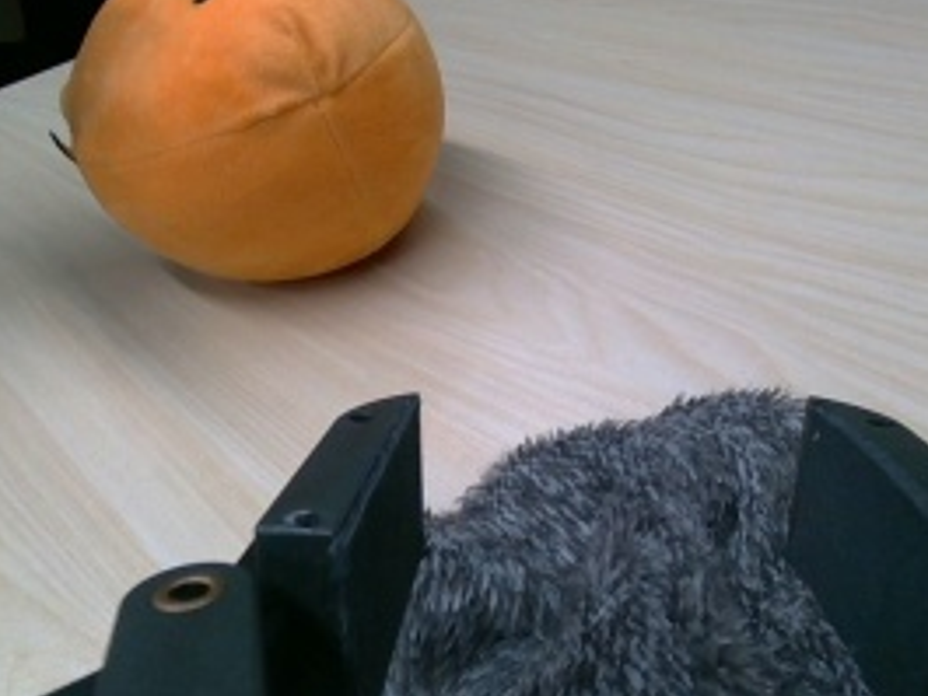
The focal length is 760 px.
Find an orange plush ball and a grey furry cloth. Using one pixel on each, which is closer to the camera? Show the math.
Orange plush ball: pixel (253, 89), depth ≈ 22.0 cm
Grey furry cloth: pixel (625, 680), depth ≈ 11.0 cm
Depths: 11.0 < 22.0
Closer to the camera: grey furry cloth
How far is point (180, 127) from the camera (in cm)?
22.4
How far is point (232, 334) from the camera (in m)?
0.27
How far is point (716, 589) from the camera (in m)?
0.12
